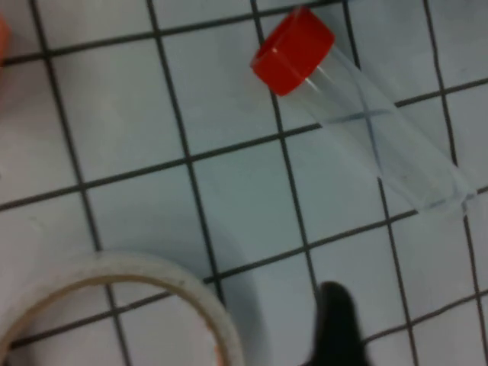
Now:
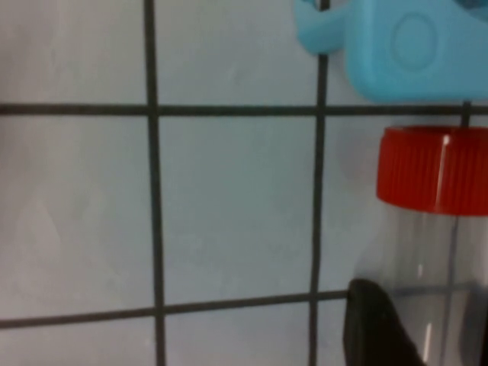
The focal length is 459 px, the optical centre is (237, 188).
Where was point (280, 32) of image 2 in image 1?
out of view
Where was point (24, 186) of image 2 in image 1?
[81, 115]
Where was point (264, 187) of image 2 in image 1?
[233, 90]
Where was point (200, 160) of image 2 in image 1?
[187, 79]
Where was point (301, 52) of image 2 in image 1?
out of view
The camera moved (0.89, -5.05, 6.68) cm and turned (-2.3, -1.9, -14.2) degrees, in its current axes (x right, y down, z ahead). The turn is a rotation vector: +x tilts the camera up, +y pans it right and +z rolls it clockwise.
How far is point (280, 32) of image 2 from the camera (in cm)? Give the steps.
Match in image 1: out of view, so can't triangulate
Estimated depth ≈ 13.2 cm
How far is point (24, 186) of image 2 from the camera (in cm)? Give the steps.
Match in image 1: (81, 115)
Lens distortion: small
Corrected for the turn = (81, 115) rotated by (2.3, 1.9, 14.2) degrees = (121, 63)
Parallax in y = 63 − 186 = -123 px
Pixels from centre = 63 − 188 = -125 px
Depth = (focal length × move down − pixels from centre × move ahead) ÷ parallax = (459 × (-5.05) − (-125) × 6.68) ÷ (-123) = (-2317.95 − (-835)) ÷ (-123) = -1482.95 ÷ (-123) = 12.1 cm
